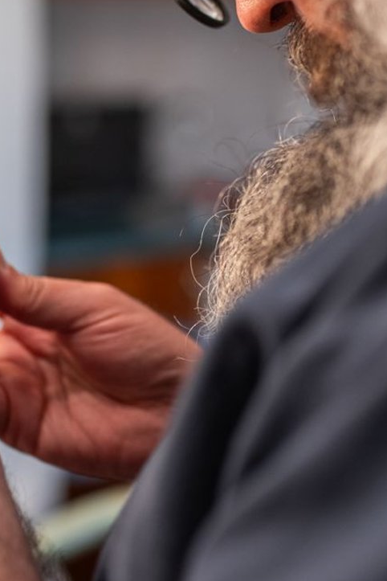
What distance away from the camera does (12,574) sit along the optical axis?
25.1 inches

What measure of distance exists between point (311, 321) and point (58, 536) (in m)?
1.57

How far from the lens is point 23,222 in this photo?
3563 millimetres

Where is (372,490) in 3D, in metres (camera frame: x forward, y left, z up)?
(0.50, -0.07, -0.08)

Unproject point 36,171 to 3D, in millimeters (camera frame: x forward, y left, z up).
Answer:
(3623, 461, 349)

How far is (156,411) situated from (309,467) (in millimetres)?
620

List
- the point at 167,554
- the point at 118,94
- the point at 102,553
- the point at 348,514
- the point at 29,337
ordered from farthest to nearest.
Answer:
1. the point at 118,94
2. the point at 29,337
3. the point at 102,553
4. the point at 167,554
5. the point at 348,514

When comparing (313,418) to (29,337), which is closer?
(313,418)

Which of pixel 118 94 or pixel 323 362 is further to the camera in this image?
pixel 118 94

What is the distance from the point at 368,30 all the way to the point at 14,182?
2.94m

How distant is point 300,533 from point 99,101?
3.39 meters

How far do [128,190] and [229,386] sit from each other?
11.3 ft

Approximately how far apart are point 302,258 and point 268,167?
0.81 feet

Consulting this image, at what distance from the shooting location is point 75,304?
3.55 feet

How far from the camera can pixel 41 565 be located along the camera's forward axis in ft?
2.58

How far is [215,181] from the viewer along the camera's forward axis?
433 cm

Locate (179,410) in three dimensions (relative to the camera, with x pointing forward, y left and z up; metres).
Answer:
(0.59, 0.01, -0.06)

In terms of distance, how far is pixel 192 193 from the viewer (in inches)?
165

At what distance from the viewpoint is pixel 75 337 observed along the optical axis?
1.09 m

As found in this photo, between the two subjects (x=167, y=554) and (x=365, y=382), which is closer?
(x=365, y=382)

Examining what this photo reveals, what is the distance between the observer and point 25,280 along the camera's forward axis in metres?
1.06

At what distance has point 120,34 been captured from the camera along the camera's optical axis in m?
4.26

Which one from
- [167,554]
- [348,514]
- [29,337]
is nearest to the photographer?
[348,514]
